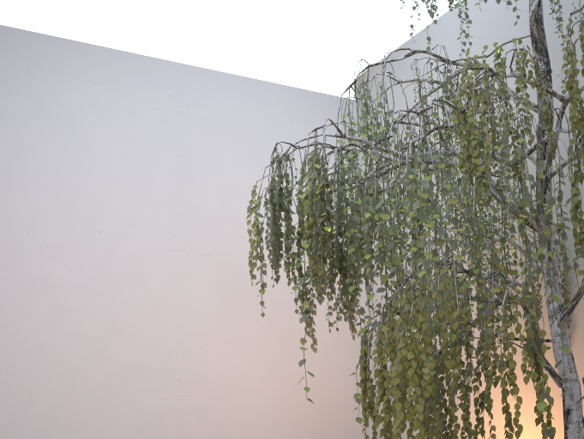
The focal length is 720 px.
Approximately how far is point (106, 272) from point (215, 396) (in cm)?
95

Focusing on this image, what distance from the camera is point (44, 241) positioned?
4413 mm

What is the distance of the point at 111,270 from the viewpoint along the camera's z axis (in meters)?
4.52

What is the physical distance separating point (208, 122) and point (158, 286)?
43.9 inches

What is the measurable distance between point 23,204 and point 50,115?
0.53 m

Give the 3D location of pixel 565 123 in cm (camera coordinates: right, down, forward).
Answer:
(137, -52, 361)

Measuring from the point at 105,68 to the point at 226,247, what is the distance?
124 centimetres

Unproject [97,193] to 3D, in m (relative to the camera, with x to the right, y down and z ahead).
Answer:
(-1.08, -0.13, 4.60)

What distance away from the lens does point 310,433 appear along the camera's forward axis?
15.7 ft

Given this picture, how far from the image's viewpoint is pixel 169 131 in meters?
4.88

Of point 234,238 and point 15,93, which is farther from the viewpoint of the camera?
point 234,238

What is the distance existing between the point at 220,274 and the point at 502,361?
3018 millimetres

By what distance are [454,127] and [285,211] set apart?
31.6 inches

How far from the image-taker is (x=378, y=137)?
323cm

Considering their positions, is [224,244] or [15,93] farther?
[224,244]

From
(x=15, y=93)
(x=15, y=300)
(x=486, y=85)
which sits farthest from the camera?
(x=15, y=93)

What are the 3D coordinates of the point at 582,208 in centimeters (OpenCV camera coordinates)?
(142, -8, 344)

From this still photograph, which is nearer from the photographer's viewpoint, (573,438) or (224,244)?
(573,438)

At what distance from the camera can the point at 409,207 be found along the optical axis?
2080 mm

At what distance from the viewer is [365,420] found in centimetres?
244

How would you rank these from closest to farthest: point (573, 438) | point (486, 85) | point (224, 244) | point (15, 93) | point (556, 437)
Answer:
point (486, 85), point (573, 438), point (556, 437), point (15, 93), point (224, 244)

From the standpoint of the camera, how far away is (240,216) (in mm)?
4946

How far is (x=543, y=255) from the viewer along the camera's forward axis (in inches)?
77.9
